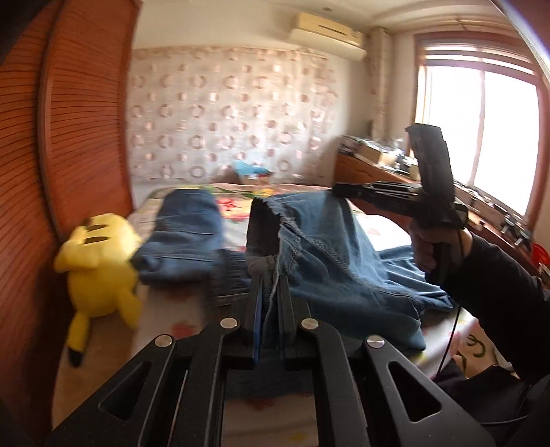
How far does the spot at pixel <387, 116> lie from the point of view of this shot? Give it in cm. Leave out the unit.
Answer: 187.1
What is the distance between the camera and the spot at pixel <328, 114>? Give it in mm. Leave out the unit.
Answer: 2083
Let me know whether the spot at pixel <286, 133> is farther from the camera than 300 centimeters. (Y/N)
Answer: N
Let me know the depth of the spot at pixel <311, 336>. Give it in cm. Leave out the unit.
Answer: 7.3
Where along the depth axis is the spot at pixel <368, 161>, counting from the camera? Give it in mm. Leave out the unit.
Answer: 1877
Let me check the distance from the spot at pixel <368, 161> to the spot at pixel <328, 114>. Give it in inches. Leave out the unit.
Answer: 29.0
